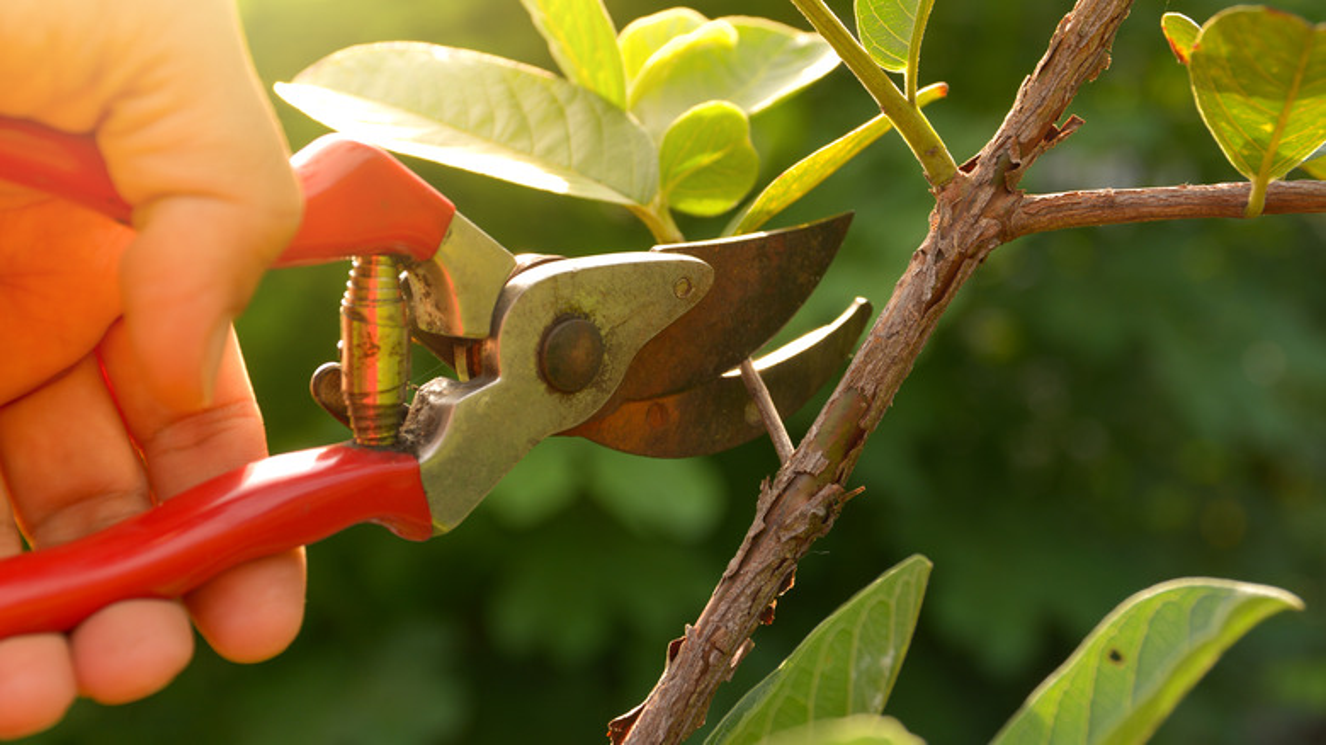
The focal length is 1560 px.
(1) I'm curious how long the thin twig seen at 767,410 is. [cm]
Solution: 2.1 centimetres
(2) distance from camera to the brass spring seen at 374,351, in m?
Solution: 0.280 metres
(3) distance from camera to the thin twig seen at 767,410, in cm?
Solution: 30.4 centimetres
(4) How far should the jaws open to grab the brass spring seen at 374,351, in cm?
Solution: 1.2 centimetres
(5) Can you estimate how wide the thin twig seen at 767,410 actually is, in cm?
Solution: 0.3 centimetres
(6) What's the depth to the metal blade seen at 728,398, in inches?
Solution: 12.5 inches
